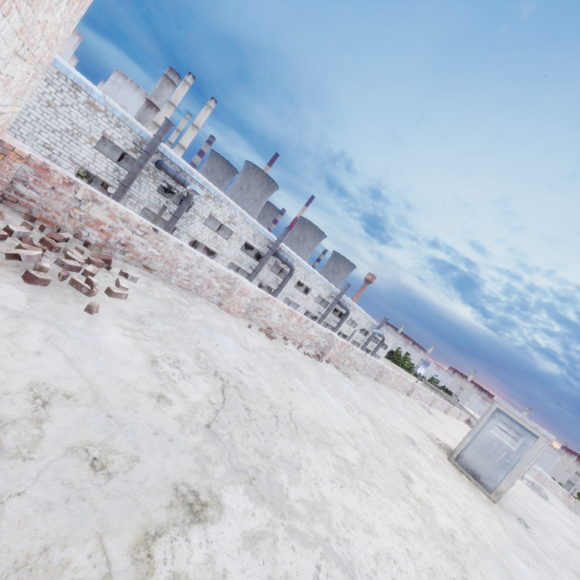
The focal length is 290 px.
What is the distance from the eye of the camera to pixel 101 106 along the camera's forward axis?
60.9 ft

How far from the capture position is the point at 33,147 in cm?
1775

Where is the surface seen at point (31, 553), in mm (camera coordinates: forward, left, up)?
(1270, 1133, -1152)

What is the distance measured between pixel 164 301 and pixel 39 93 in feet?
68.7

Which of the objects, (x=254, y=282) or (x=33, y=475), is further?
(x=254, y=282)

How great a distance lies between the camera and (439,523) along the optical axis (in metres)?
4.32

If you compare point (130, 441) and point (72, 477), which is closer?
point (72, 477)

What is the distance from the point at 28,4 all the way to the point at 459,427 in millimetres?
25599

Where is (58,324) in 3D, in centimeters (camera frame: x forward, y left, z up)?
(264, 211, -32)

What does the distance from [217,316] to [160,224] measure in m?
40.1

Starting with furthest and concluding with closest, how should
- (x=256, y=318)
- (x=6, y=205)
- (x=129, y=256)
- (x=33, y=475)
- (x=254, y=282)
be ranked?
1. (x=254, y=282)
2. (x=256, y=318)
3. (x=129, y=256)
4. (x=6, y=205)
5. (x=33, y=475)

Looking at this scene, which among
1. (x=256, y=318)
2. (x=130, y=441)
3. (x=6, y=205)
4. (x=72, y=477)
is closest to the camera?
(x=72, y=477)

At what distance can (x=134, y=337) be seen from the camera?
3.27 m

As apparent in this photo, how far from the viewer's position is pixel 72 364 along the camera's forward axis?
92.3 inches

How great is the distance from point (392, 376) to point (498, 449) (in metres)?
6.02

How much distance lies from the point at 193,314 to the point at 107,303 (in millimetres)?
1690

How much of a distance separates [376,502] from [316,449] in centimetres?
94

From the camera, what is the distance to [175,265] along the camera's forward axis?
18.7 ft

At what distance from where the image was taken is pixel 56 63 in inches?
651

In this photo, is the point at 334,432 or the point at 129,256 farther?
the point at 129,256

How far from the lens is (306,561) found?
7.14 feet

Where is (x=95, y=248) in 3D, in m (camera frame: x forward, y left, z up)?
(4.80, 3.22, 0.68)

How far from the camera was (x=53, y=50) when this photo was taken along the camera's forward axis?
340 centimetres
